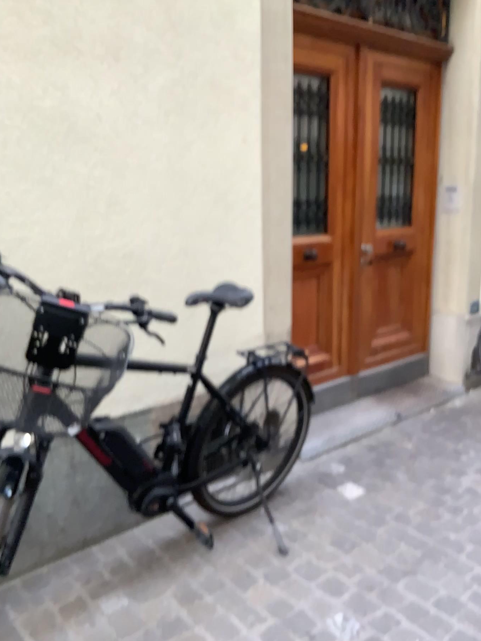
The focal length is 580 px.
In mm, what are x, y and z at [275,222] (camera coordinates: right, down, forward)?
(165, -462, 2715)

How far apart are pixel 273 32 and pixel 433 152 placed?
5.74ft

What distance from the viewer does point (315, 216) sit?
3.32 m

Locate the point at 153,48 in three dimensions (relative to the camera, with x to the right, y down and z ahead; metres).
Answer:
(-0.33, -1.02, 2.16)

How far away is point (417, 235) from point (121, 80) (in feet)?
8.16

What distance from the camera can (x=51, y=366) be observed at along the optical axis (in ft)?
4.59

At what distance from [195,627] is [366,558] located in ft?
2.34

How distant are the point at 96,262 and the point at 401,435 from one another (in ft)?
6.61

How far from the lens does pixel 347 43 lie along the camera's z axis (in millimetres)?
3216

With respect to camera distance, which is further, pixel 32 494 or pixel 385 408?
pixel 385 408

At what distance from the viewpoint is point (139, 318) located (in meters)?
1.88

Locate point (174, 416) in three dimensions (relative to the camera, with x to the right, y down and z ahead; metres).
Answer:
(-0.25, 0.37, 2.19)

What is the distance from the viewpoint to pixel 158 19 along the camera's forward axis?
2.16 m

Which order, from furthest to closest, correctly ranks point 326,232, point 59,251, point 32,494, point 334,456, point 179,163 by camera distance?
point 326,232, point 334,456, point 179,163, point 59,251, point 32,494

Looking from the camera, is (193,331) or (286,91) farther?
(286,91)

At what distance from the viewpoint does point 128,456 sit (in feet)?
6.37

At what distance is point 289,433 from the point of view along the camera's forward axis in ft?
9.09

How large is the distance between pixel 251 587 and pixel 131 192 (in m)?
1.51

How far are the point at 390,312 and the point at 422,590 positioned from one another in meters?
2.18

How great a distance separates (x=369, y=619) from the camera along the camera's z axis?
1897 millimetres

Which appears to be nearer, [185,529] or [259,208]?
[185,529]

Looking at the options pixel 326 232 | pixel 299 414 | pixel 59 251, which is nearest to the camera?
pixel 59 251

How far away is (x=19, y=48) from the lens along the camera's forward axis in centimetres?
186
